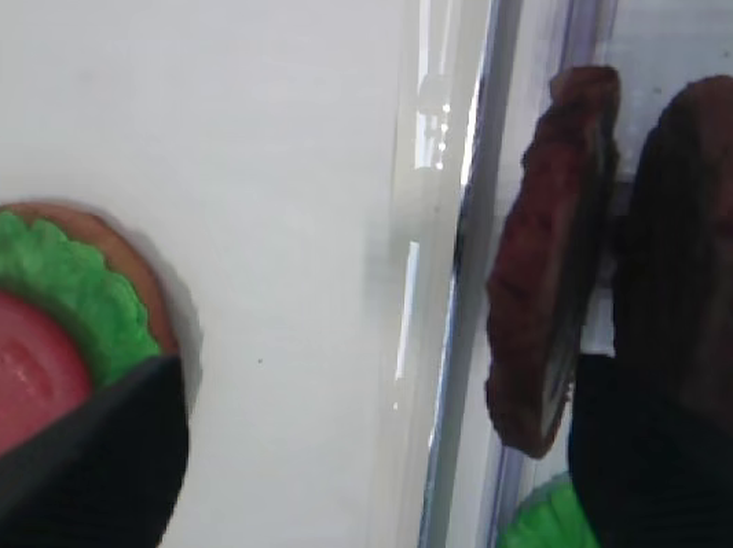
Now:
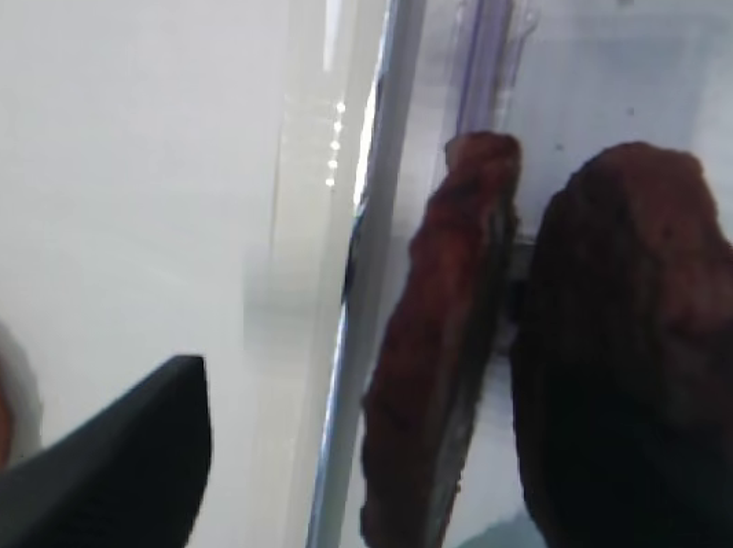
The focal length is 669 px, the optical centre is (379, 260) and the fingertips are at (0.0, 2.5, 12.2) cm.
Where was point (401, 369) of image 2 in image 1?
[518, 254]
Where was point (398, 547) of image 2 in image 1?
[520, 407]
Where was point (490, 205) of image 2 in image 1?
[592, 121]
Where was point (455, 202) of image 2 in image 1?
[561, 120]
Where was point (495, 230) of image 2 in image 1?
[598, 146]
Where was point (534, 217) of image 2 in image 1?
[633, 156]
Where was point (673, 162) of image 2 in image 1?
out of view
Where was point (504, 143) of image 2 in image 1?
[604, 72]
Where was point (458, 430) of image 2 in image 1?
[569, 330]
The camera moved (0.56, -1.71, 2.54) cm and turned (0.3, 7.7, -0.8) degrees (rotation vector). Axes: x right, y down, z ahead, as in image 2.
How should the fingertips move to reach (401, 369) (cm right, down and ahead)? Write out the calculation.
Match in image 1: (518, 254)
Lens distortion: small
Without the rotation = (518, 254) rotated by (-0.3, -7.7, 0.8) degrees = (426, 259)
Shift in y = 259 − 369 = -110 px
Pixels from centre = 259 − 260 = -1 px
Depth = (focal length × move down − pixels from centre × move ahead) ÷ shift = (669 × (-1.71) − (-1) × 2.54) ÷ (-110) = (-1143.99 − (-2.54)) ÷ (-110) = -1141.45 ÷ (-110) = 10.4 cm
Right of the camera = (x − centre x) × depth ÷ focal length = (401 − 379) × 10.4 ÷ 669 = 0.3 cm
Down from the camera = (y − centre y) × depth ÷ focal length = (369 − 260) × 10.4 ÷ 669 = 1.7 cm
Offset = (right, down, depth) − fingertips = (0.3, 1.7, 10.4) − (0.0, 2.5, 12.2) = (0.3, -0.8, -1.8) cm
Between the fingers? maybe
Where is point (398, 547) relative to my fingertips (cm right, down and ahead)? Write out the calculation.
Match in image 1: (520, 407)
Lens distortion: small
Without the rotation = (520, 407) rotated by (-0.3, -7.7, 0.8) degrees = (426, 409)
Shift in y = 409 − 547 = -138 px
Pixels from centre = 409 − 260 = 149 px
Depth = (focal length × move down − pixels from centre × move ahead) ÷ shift = (669 × (-1.71) − 149 × 2.54) ÷ (-138) = (-1143.99 − 378.46) ÷ (-138) = -1522.45 ÷ (-138) = 11.0 cm
Right of the camera = (x − centre x) × depth ÷ focal length = (398 − 379) × 11.0 ÷ 669 = 0.3 cm
Down from the camera = (y − centre y) × depth ÷ focal length = (547 − 260) × 11.0 ÷ 669 = 4.7 cm
Offset = (right, down, depth) − fingertips = (0.3, 4.7, 11.0) − (0.0, 2.5, 12.2) = (0.3, 2.2, -1.2) cm
Between the fingers? maybe
